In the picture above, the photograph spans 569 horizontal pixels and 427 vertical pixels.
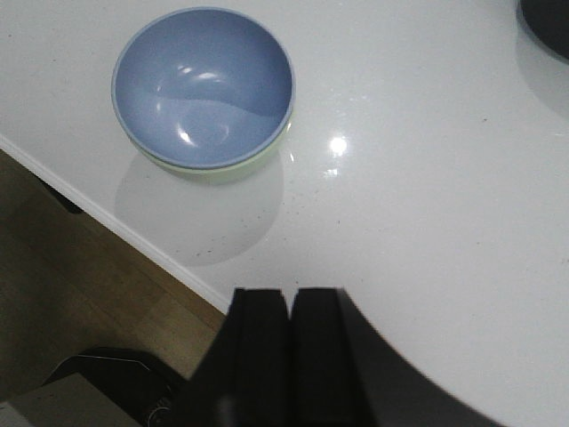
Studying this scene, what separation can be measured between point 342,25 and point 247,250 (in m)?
0.258

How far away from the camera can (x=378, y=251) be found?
0.346m

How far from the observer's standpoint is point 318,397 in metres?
0.077

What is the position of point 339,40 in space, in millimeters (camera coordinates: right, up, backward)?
(58, 163, -441)

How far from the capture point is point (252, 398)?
74 millimetres

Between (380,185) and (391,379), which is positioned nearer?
(391,379)

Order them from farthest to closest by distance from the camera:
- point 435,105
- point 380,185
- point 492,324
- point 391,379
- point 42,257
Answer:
point 42,257 > point 435,105 > point 380,185 > point 492,324 > point 391,379

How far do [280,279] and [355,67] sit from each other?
223 millimetres

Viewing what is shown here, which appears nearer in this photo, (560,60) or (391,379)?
(391,379)

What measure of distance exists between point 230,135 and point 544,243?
10.51 inches

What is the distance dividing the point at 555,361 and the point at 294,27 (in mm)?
369

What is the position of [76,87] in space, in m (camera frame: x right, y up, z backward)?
(-0.193, 0.109, -0.417)

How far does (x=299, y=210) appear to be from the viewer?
0.361 m

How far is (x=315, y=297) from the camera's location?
0.356 ft

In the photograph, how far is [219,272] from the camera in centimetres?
33.9

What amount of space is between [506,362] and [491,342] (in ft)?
0.050

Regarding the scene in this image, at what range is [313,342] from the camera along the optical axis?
0.301 feet

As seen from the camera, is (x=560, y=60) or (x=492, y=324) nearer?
(x=492, y=324)

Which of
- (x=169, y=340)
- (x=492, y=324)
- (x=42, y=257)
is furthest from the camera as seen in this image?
(x=42, y=257)

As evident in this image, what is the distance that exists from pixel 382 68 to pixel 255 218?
198 mm

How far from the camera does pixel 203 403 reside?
74 mm

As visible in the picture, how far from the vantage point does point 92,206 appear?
0.365 metres

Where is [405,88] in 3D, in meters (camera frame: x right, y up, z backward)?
(0.117, 0.108, -0.414)
